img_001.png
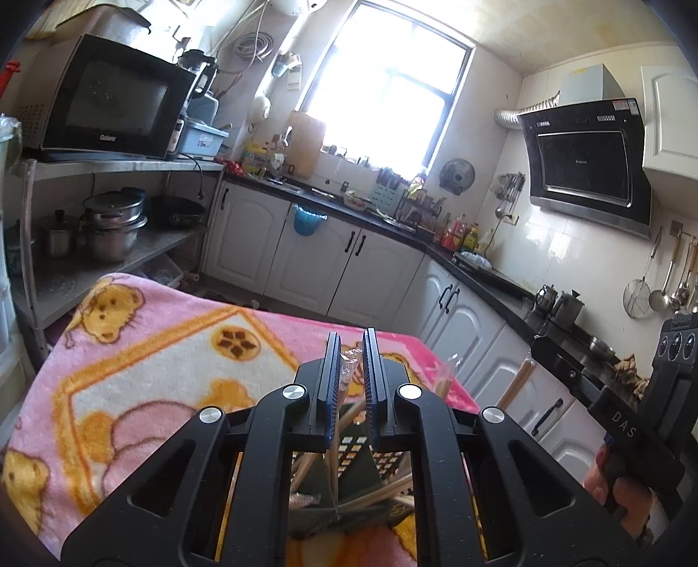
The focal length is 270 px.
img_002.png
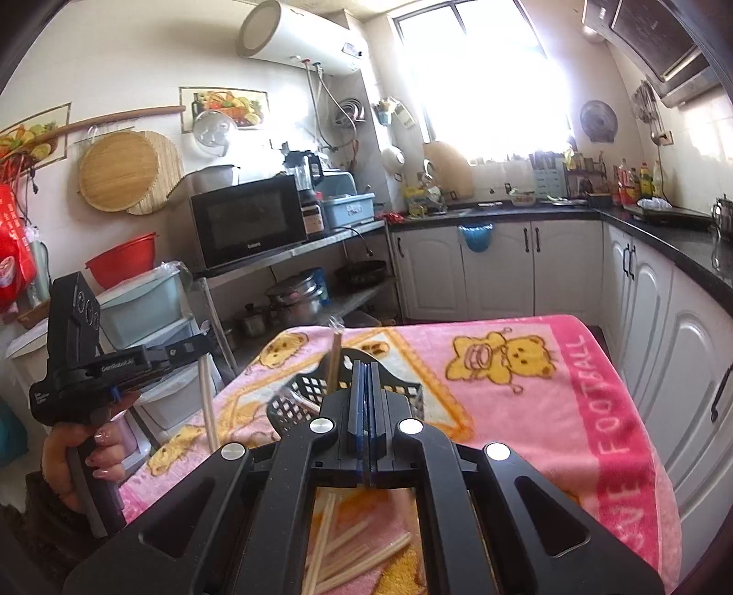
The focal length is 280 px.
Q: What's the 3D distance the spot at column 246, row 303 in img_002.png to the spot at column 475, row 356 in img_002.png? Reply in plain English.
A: Just about 1.13 meters.
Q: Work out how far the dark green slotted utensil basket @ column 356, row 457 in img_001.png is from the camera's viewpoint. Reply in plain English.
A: I'd say 0.23 meters.
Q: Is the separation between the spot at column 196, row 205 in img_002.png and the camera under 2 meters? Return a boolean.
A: True
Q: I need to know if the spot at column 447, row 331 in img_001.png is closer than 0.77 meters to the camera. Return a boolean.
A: False
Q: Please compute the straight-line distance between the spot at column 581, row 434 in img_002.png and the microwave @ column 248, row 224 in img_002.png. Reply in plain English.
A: Best guess: 1.02 meters.
